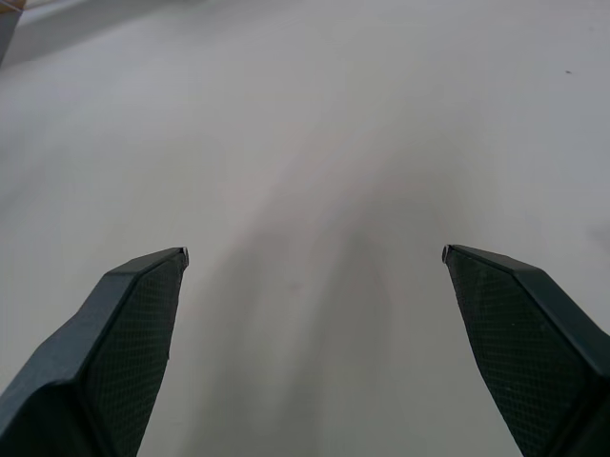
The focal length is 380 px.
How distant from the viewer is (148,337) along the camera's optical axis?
7.4cm

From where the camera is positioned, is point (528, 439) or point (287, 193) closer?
point (528, 439)

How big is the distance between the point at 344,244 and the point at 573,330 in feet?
0.295

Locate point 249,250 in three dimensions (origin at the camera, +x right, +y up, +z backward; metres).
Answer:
(-0.020, -0.009, -0.146)

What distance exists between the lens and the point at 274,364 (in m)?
0.115

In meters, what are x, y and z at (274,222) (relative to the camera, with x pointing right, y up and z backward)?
(-0.011, 0.002, -0.156)

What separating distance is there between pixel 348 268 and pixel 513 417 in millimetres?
73

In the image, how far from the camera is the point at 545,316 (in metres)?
0.063

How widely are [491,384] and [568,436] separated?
1.9 cm

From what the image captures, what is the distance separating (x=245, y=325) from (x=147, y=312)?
55mm

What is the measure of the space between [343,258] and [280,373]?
0.157 ft

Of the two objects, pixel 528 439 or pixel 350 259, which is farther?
pixel 350 259

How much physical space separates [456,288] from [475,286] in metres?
0.011

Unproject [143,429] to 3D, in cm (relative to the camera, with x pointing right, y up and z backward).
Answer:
(-3.0, -3.9, -7.2)

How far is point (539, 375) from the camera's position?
0.063 metres

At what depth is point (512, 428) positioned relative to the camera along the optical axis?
0.070 m

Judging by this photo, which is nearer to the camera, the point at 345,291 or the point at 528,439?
the point at 528,439

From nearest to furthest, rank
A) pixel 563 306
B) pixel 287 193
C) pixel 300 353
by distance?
pixel 563 306 → pixel 300 353 → pixel 287 193

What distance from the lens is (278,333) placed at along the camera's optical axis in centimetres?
12.2

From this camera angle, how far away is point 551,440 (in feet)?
0.200

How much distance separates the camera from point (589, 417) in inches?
2.22

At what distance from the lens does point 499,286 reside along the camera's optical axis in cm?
7.5

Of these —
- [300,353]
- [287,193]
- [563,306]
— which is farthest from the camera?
[287,193]
